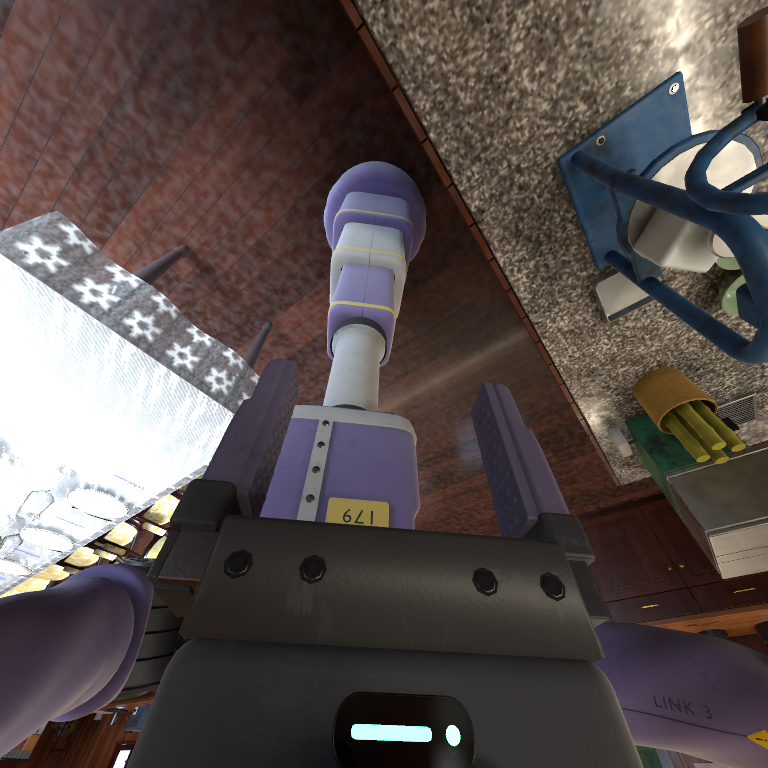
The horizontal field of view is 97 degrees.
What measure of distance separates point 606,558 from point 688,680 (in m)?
3.26

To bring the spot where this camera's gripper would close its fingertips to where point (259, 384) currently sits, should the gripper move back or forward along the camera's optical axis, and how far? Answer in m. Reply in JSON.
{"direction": "back", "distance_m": 0.020}

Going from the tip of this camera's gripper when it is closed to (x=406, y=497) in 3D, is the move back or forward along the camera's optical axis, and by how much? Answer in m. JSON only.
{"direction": "forward", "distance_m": 0.245}

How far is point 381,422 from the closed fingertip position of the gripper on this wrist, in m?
0.33

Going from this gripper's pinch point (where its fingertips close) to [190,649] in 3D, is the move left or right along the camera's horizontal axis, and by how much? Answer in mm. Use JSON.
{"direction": "left", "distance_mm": 30}

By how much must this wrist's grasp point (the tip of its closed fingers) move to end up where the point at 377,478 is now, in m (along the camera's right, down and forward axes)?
(-0.009, 0.107, 0.257)

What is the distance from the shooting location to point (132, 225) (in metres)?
1.57

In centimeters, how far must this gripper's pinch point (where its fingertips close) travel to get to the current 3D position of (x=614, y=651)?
30.4

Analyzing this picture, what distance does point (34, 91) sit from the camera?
4.165 feet

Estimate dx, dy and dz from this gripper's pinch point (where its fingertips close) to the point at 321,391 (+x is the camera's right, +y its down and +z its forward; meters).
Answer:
(-0.412, 0.048, 2.083)

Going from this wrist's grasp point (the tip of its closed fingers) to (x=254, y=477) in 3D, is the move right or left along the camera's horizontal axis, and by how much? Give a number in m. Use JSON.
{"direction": "left", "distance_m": 0.034}

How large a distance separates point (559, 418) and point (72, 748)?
1092.7 cm

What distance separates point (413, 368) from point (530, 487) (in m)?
1.99

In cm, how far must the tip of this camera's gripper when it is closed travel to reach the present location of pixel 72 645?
24.3

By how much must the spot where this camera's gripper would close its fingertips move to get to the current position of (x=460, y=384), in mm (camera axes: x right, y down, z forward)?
(486, 2, 2020)

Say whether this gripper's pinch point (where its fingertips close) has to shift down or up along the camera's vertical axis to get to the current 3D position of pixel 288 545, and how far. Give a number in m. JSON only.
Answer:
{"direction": "down", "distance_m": 0.029}

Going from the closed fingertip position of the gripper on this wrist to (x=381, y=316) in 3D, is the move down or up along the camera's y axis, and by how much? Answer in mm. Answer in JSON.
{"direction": "up", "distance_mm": 141}

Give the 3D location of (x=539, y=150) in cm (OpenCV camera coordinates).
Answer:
(28.5, -42.7, 61.7)

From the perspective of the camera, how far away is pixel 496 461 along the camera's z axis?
10.7cm

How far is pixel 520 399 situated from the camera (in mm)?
2222
